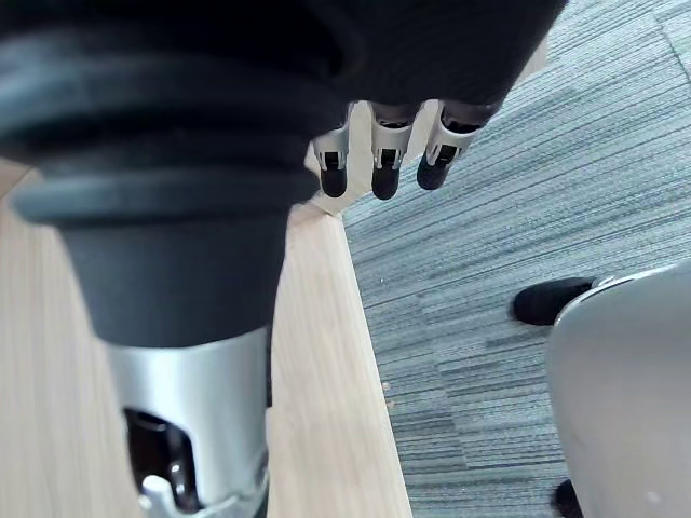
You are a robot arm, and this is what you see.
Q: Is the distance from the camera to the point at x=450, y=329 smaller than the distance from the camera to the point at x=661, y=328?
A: No
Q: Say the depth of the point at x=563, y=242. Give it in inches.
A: 20.0
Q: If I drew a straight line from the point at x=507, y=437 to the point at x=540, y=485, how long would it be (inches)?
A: 3.0
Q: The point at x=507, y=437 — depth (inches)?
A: 20.3
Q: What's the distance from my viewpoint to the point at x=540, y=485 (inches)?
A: 19.2
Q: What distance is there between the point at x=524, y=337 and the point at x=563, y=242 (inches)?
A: 6.4
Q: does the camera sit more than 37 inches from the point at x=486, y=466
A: No
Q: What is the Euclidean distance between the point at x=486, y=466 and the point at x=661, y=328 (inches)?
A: 20.1
